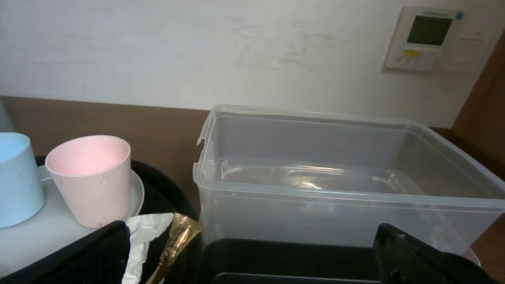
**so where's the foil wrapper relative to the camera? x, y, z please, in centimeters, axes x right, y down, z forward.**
[-6.2, 8.5, 24.9]

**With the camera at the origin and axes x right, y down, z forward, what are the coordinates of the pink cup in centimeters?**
[-18.6, 2.5, 29.2]

